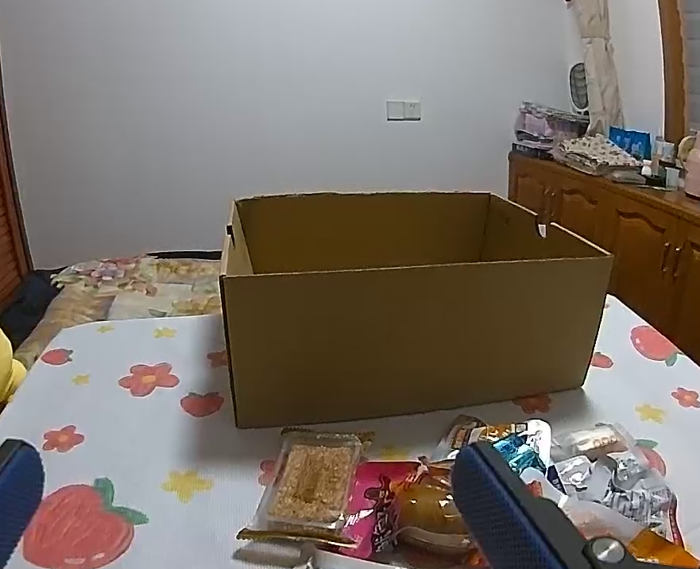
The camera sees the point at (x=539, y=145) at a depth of 211 centimeters.
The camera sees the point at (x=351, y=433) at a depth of 33 centimeters.
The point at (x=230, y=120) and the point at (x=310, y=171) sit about 42 centimeters from each other.
